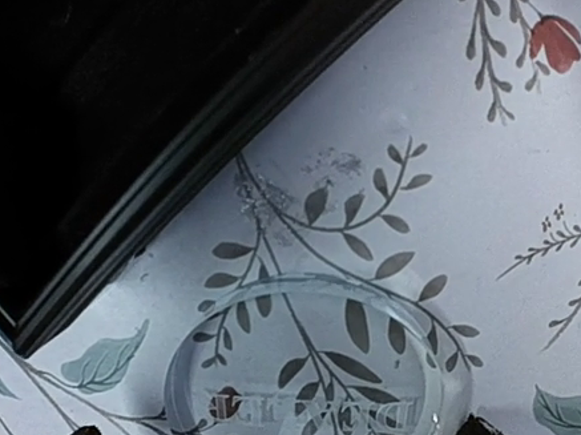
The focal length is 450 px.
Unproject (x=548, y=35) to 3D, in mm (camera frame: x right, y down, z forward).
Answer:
(51, -36, 74)

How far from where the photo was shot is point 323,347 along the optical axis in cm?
9.0

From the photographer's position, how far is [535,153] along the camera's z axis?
80 mm

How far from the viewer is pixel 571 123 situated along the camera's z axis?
7.8 cm

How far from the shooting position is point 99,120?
0.253ft

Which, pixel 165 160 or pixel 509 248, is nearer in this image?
pixel 165 160

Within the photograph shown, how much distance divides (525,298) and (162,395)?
85 millimetres

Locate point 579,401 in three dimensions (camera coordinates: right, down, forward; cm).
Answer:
(7.2, 4.5, 9.0)

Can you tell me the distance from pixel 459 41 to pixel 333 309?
2.26 inches

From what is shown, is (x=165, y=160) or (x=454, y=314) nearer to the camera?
(x=165, y=160)

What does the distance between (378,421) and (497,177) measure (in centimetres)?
5.8

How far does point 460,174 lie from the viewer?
8.2 centimetres

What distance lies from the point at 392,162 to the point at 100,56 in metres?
0.06

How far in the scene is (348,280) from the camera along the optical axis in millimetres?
89

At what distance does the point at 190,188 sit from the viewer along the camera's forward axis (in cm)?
5.6

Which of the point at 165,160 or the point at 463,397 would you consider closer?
the point at 165,160

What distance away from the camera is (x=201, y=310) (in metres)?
0.09

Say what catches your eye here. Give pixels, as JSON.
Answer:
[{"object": "clear disc", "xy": [319, 390]}]
